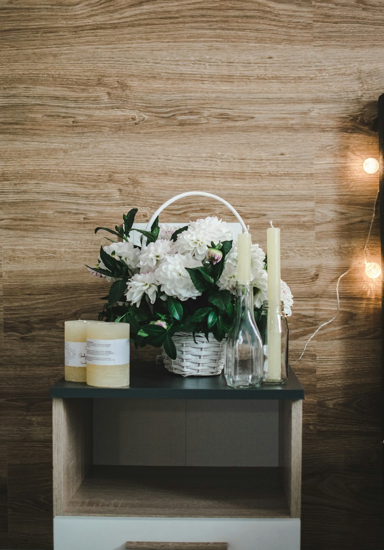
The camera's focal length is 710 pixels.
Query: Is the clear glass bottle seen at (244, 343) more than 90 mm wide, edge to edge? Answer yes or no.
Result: no
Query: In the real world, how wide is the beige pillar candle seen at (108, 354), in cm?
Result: approximately 7 cm
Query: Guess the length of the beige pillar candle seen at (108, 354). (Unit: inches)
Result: approximately 4 in
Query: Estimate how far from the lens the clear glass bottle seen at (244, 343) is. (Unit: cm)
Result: approximately 110 cm
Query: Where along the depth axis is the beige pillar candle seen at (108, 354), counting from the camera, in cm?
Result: approximately 109 cm
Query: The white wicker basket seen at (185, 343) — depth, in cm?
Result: approximately 116 cm
